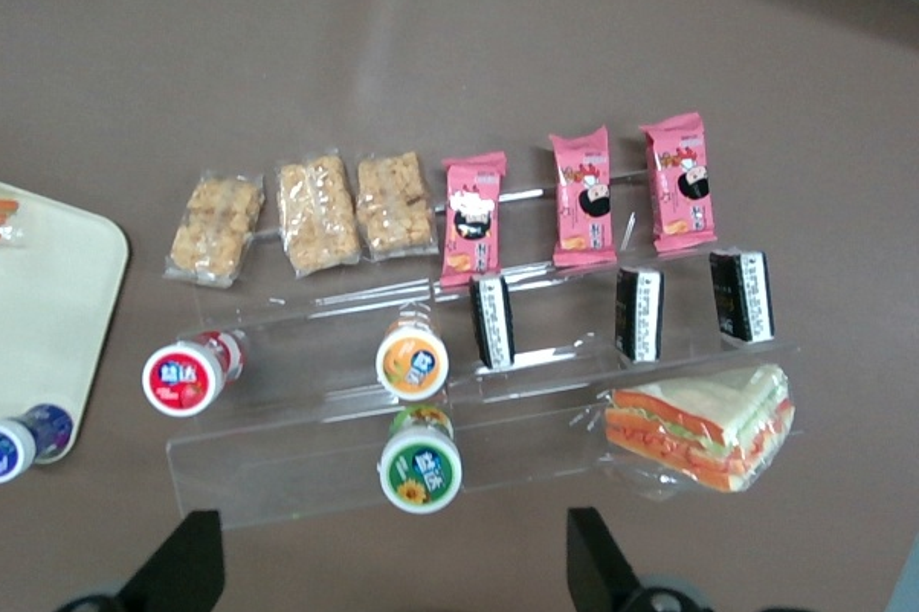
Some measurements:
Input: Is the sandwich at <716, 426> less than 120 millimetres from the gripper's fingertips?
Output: no
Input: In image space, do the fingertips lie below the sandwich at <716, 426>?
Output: yes
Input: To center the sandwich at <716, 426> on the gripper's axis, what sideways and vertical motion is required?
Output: right by 187 millimetres / down by 48 millimetres
